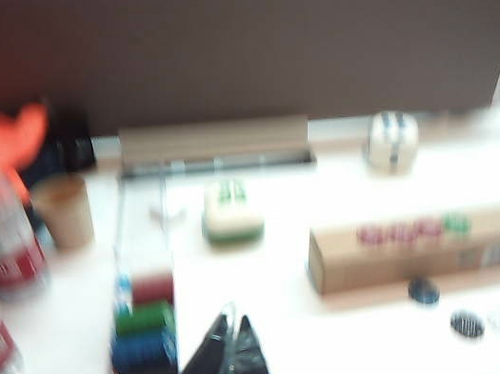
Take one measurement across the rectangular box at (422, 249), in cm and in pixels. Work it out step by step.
Actual size ≈ 7.5 cm
Edges: (419, 218), (426, 275)
Size in the image = √((426 - 419)² + (275 - 218)²) = 57 px
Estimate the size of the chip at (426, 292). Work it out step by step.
Actual size ≈ 3.9 cm
Edges: (408, 292), (438, 292)
Size in the image = 438 - 408 = 30 px
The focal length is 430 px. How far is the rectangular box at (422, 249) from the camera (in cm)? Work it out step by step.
Depth = focal length × actual size / size in the image = 430 × 7.5 / 57 = 56.6 cm
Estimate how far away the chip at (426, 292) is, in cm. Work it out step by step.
Depth = focal length × actual size / size in the image = 430 × 3.9 / 30 = 55.9 cm
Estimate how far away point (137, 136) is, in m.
0.835
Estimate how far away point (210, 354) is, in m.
0.082
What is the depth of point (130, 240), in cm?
64.5
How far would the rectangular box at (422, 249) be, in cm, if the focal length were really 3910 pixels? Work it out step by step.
Depth = focal length × actual size / size in the image = 3910 × 7.5 / 57 = 514.5 cm
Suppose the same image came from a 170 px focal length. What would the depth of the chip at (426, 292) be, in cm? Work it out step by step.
Depth = focal length × actual size / size in the image = 170 × 3.9 / 30 = 22.1 cm
